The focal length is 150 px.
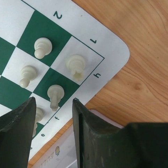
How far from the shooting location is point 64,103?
0.557ft

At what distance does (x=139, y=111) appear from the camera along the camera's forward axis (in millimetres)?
188

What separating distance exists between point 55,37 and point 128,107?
0.375 ft

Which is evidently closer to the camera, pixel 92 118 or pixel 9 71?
pixel 92 118

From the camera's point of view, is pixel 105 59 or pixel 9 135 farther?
pixel 105 59

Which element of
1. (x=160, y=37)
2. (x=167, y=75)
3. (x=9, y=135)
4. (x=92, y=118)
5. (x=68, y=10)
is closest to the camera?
(x=9, y=135)

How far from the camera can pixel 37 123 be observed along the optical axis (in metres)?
0.184

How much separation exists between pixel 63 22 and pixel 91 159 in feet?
0.340

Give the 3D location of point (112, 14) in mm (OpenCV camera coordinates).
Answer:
(22, -56, 127)

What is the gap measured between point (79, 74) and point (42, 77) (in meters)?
0.047

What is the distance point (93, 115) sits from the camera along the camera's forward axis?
100mm

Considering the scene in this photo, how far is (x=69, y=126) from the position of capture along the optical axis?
7.54 inches

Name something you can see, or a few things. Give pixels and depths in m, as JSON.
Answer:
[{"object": "board", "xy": [108, 52], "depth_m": 0.143}]

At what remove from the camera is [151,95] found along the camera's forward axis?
0.176 metres

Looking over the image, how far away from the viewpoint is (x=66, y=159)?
0.161m

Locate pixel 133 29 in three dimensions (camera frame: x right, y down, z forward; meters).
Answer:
(0.041, -0.046, 0.136)

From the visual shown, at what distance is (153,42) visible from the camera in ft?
0.471

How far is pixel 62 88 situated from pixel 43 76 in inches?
0.94
